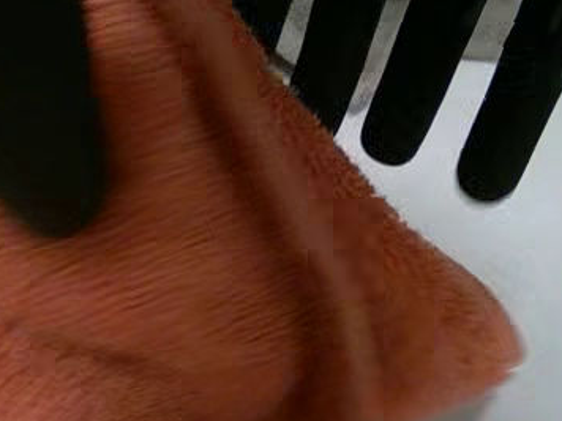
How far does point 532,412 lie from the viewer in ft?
0.631

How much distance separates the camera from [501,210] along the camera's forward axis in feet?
0.904

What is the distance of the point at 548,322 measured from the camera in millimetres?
227

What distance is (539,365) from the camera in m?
0.209

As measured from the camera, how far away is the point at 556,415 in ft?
0.636

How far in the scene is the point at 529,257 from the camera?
10.00 inches

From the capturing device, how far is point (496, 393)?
7.62 inches

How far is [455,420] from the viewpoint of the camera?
0.182m

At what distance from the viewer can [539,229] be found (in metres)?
0.273
